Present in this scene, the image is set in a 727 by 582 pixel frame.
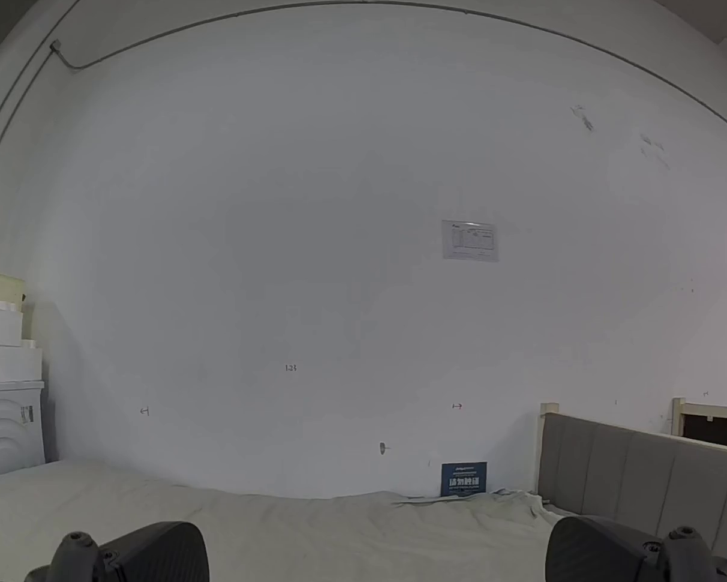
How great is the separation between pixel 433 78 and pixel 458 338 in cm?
128.1

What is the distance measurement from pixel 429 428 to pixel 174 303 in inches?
43.69

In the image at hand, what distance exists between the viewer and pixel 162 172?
141.2 cm

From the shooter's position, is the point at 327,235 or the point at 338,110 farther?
the point at 338,110

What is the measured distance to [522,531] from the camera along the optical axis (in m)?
0.657

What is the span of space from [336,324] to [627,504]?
1.059 metres

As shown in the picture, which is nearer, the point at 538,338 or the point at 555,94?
the point at 538,338

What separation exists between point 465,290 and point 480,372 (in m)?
0.313

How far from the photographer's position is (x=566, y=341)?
119.8 centimetres

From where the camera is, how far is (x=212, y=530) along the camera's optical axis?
69.0 centimetres

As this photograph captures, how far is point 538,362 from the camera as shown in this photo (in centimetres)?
118.0

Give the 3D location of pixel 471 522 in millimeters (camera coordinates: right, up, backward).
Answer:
(308, -642, -773)

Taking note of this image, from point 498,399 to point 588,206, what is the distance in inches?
39.09

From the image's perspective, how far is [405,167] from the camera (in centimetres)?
137.2

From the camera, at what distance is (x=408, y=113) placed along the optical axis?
144.2 cm

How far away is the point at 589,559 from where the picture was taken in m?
0.056

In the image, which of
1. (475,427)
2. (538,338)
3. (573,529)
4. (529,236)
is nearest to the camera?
(573,529)

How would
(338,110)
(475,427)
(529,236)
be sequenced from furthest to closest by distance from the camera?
(338,110), (529,236), (475,427)

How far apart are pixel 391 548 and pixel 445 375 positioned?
656 mm

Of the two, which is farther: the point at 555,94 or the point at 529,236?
the point at 555,94

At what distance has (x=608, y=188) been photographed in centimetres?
136.1

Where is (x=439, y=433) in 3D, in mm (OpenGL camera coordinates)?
(274, -506, -1125)

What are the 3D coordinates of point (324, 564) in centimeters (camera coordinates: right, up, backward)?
(-9.6, -58.6, -57.3)
